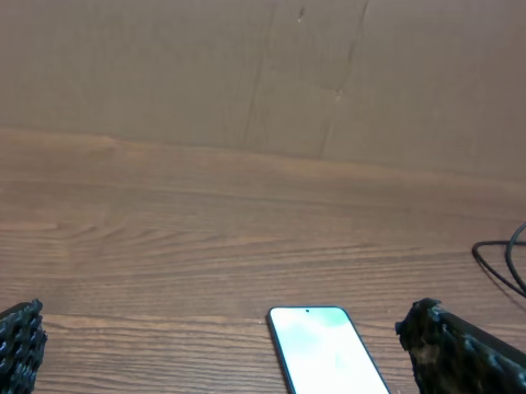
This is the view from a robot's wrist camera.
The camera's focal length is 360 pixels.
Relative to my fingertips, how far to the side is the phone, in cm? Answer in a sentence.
Centering the tool tip on the phone calls for a sideways translation of 8.9 centimeters to the right.

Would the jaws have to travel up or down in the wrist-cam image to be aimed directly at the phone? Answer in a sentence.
Pointing the TCP at the phone means moving it in the image down.

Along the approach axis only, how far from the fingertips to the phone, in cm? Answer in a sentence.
The approach depth from the fingertips to the phone is about 11.8 centimeters.

